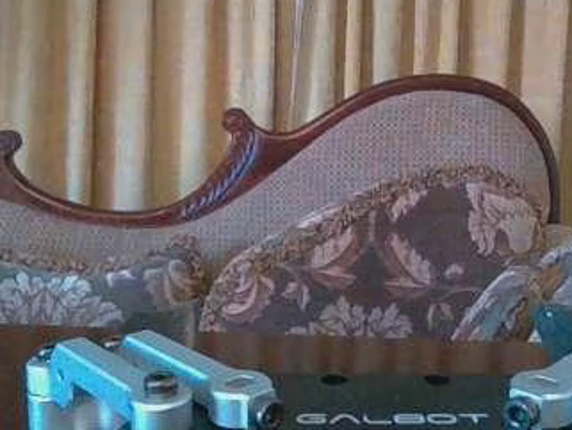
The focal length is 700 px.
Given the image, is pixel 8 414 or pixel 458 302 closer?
pixel 8 414

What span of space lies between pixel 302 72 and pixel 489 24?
63.4cm

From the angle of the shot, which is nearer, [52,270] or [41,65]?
[52,270]

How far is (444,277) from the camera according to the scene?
141.7 cm

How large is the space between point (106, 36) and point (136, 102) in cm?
22.7

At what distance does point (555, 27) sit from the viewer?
215.4 cm

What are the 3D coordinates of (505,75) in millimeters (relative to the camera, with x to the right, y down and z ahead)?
(718, -455, 2208)

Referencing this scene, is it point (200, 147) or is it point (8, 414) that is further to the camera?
point (200, 147)

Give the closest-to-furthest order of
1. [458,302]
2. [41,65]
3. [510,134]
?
[458,302]
[510,134]
[41,65]

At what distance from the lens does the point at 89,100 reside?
221.2cm

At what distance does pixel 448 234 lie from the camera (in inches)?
56.19

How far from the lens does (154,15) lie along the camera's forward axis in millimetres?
2168

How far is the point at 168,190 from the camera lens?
2279 mm

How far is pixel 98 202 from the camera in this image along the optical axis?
89.53 inches

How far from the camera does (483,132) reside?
163.6cm

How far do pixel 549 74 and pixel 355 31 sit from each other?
0.646 m

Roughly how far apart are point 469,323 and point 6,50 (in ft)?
5.494

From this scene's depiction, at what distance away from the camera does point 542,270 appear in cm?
131.4

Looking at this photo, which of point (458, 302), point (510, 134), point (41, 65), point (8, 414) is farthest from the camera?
point (41, 65)

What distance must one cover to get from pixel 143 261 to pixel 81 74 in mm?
912

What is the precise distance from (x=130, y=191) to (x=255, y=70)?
55.3 centimetres

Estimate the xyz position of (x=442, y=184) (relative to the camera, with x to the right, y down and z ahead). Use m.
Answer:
(0.330, -0.064, 1.446)

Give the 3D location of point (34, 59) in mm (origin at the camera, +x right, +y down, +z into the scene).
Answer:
(-781, -487, 2195)
